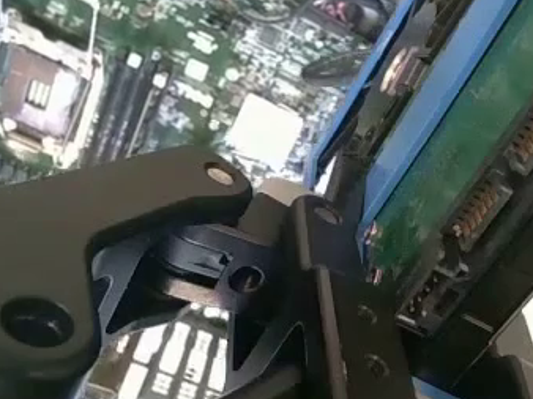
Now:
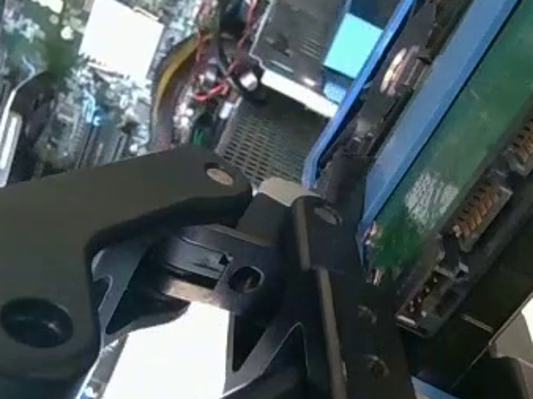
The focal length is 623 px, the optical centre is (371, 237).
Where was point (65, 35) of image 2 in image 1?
[212, 126]
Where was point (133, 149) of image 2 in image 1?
hidden
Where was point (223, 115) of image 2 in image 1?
hidden
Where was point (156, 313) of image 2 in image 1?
on the gripper
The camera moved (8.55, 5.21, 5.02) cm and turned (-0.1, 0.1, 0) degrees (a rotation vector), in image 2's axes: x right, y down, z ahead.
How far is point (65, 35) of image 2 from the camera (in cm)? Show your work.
Same point in image 1: (212, 126)
Lens distortion: small
Corrected for the turn = (212, 126) rotated by (0.1, -0.1, 0) degrees = (211, 125)
Shift in x = 211 - 65 = 146 px
Pixels from centre = 211 - 371 = -160 px
Depth = (focal length × move right - pixels from centre × move ahead) / shift = (623 × 8.55 - (-160) × 5.02) / 146 = (5326.65 - (-803.2)) / 146 = 6129.85 / 146 = 42.0 cm
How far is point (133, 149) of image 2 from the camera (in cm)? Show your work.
Same point in image 1: hidden, so can't triangulate
Estimated depth ≈ 45.5 cm
